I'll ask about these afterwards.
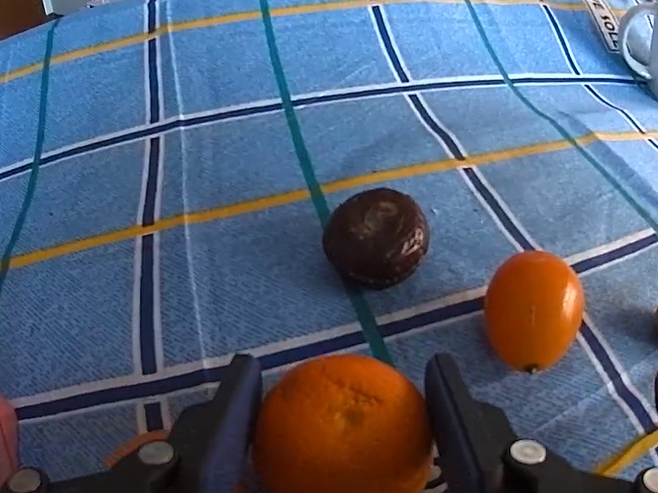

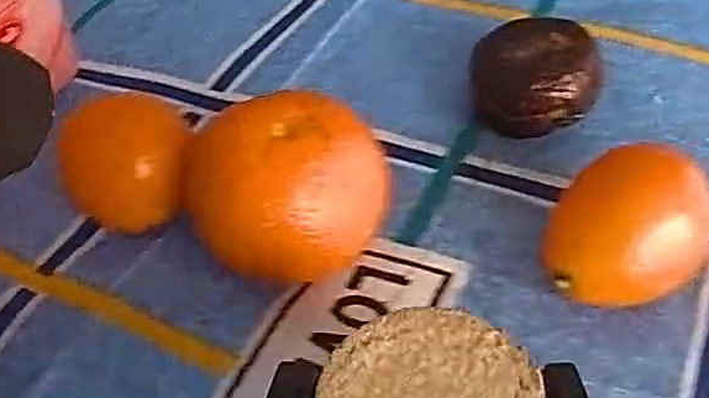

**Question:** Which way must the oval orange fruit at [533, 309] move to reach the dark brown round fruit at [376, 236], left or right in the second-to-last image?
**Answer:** Left.

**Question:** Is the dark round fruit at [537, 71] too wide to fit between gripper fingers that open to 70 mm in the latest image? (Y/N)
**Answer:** N.

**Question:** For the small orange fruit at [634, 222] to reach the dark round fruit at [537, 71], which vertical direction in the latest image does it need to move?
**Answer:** Up.

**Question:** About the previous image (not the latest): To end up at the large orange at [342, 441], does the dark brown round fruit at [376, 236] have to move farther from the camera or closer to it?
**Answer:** Closer.

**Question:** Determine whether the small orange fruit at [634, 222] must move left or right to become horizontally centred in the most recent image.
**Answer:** Left.

